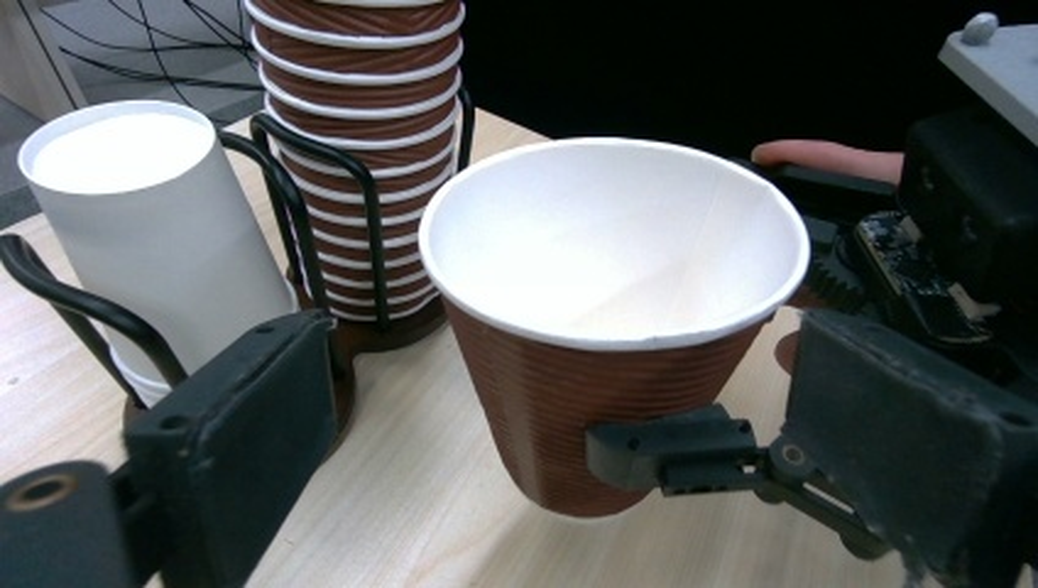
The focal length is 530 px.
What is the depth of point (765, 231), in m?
0.141
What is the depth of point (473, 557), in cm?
23.9
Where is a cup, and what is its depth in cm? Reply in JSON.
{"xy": [615, 251], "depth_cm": 17.4}
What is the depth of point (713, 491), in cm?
13.0
